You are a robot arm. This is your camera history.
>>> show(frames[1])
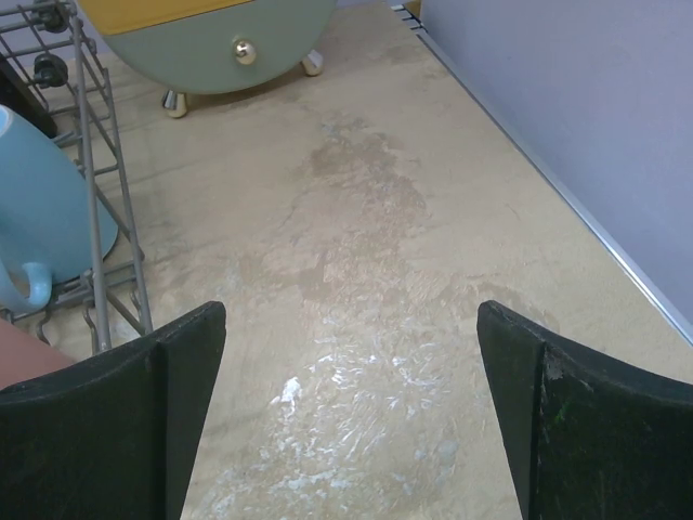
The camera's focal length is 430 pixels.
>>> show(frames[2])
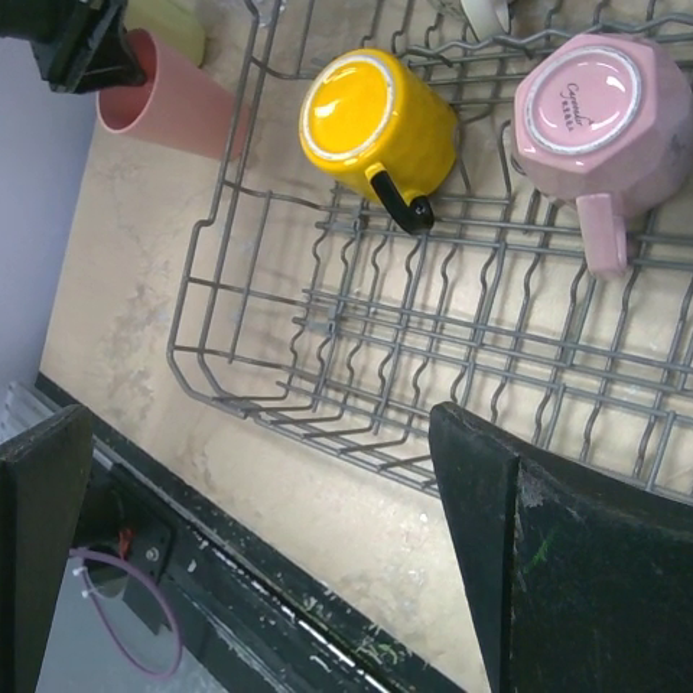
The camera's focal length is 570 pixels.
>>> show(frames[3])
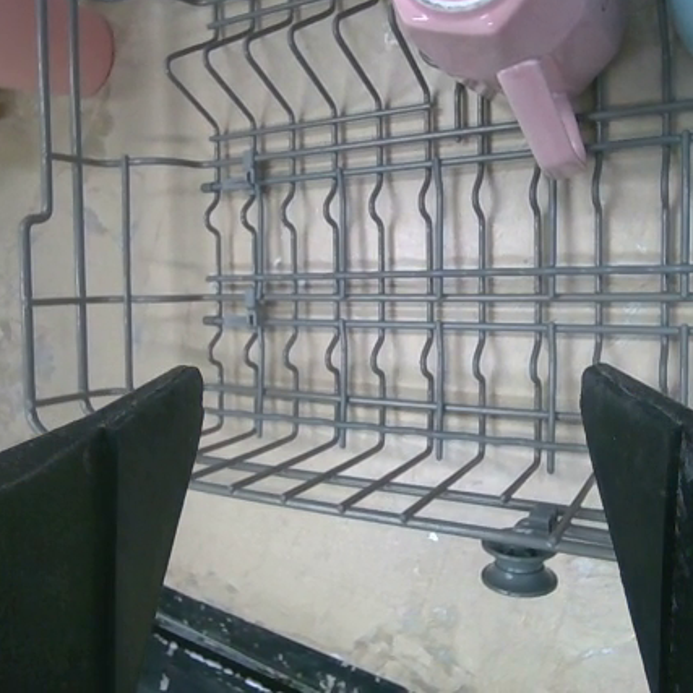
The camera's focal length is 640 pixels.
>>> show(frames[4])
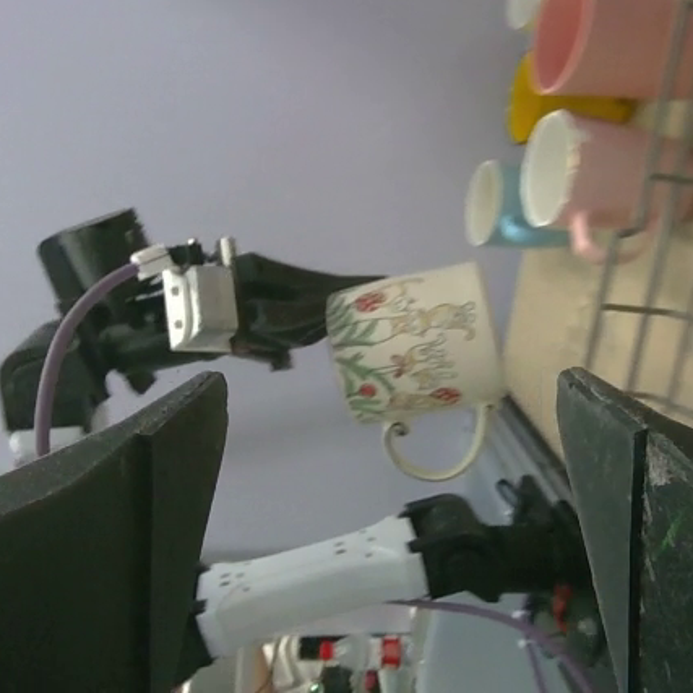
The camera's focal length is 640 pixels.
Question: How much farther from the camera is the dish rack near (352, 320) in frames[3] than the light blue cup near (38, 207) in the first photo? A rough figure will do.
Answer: 10 cm.

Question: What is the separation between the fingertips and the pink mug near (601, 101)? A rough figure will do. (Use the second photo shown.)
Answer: 22 cm.

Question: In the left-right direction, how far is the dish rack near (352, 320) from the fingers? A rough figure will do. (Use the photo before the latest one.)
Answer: 2 cm to the left.

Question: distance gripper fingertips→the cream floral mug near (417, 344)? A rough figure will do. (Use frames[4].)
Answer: 28 cm.

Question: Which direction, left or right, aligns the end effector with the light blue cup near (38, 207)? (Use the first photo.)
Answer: Left.

